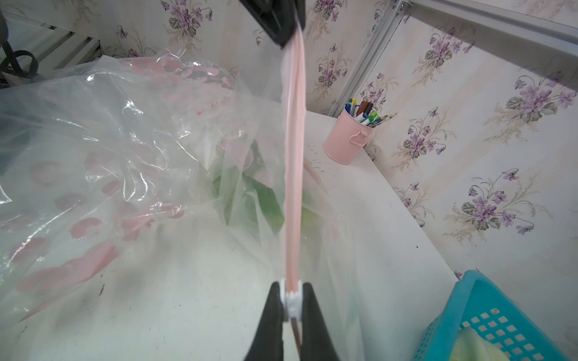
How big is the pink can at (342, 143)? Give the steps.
Actual span ≈ 11.1 cm
Edge pixels: (332, 159), (358, 121)
Span in pixels = sqrt((358 - 332)^2 + (159 - 121)^2) = 46 px
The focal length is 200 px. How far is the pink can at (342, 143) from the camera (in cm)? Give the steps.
Distance from the camera = focal length * actual span / span in pixels = 200 * 11.1 / 46 = 48.3 cm
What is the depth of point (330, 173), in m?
0.499
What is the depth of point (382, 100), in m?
0.659
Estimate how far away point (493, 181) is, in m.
0.423
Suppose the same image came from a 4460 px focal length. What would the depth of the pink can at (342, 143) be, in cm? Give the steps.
Distance from the camera = focal length * actual span / span in pixels = 4460 * 11.1 / 46 = 1076.2 cm
